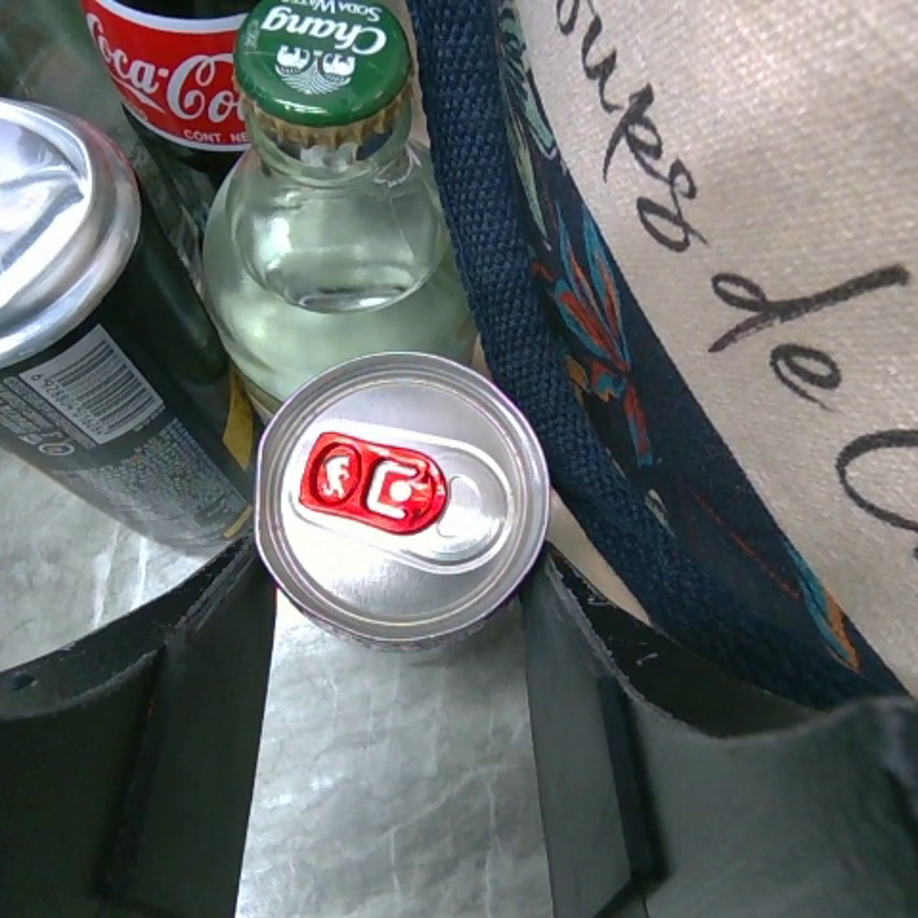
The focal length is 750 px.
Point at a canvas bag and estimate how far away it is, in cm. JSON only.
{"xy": [750, 228], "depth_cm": 8.4}
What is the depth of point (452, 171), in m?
0.129
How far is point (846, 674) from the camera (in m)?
0.111
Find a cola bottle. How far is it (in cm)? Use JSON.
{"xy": [167, 48], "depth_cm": 14.7}
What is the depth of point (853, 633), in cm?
10.5
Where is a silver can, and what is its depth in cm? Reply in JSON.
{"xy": [402, 492], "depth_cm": 12.6}
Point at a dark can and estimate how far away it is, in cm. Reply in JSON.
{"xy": [2, 272], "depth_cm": 12.0}
